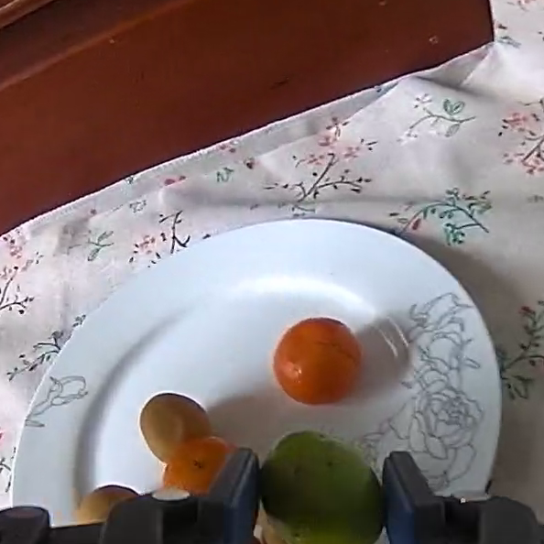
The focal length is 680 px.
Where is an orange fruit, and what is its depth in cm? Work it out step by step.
Pixel: (318, 356)
Endpoints: (273, 361), (360, 361)
Apparent size = 360 − 273 = 87 px
Physical size ≈ 3.2 cm
Distance = focal length × physical size ÷ apparent size = 680 × 3.2 ÷ 87 = 25.0 cm
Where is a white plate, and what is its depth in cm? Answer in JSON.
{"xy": [196, 328], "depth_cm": 30.4}
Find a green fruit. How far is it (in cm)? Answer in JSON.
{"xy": [318, 489], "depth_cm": 13.4}
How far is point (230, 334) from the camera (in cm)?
29.6
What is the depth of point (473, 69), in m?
0.351
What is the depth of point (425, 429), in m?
0.231
